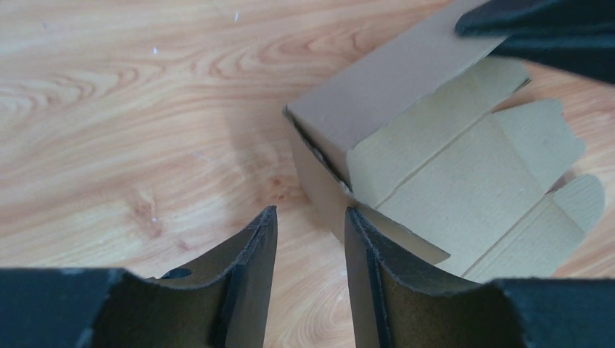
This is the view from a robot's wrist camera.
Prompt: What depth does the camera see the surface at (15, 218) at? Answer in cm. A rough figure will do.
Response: I'd say 19 cm.

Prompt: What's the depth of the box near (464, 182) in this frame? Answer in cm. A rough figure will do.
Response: Looks like 26 cm.

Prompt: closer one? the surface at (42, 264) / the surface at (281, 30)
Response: The surface at (42, 264) is the nearer one.

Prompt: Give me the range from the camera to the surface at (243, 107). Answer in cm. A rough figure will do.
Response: Somewhere near 23 cm.

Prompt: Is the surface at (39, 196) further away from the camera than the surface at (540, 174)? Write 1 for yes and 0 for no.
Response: 0

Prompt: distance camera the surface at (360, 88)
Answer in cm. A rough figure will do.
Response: Close to 15 cm.

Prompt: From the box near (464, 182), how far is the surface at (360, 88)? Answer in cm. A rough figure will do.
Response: Looks like 16 cm.

